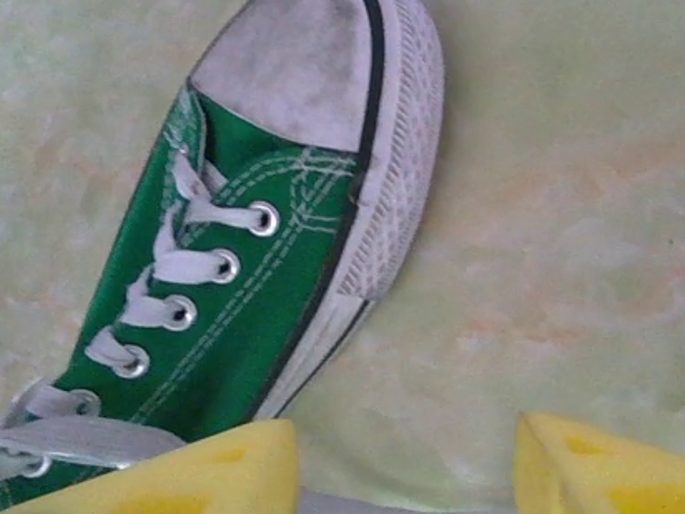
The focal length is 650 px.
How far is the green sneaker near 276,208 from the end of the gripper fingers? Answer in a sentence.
The straight-line distance between the gripper tips and the green sneaker near 276,208 is 92 millimeters.
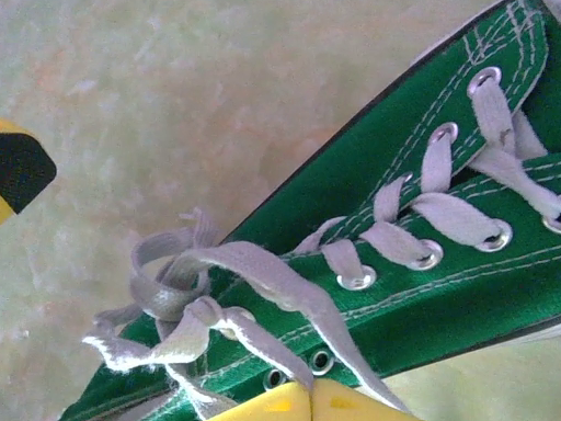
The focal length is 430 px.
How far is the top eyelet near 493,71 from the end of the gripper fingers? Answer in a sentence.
The straight-line distance between the gripper tips and the top eyelet near 493,71 is 92 millimeters.
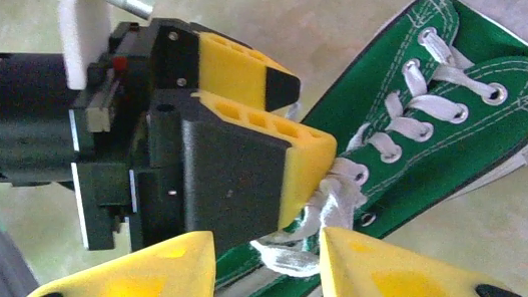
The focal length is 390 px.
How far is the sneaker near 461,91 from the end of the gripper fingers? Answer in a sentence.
The straight-line distance between the gripper tips and the sneaker near 461,91 is 115 millimeters.
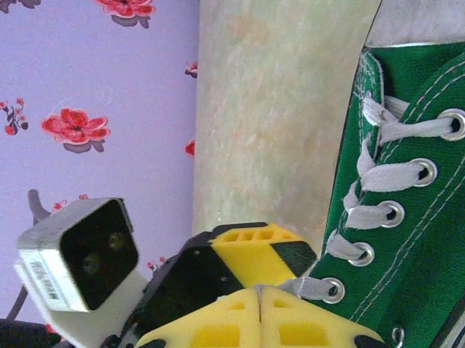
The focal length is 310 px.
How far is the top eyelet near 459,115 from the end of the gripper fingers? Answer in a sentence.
The straight-line distance between the gripper tips and the top eyelet near 459,115 is 80 millimeters.
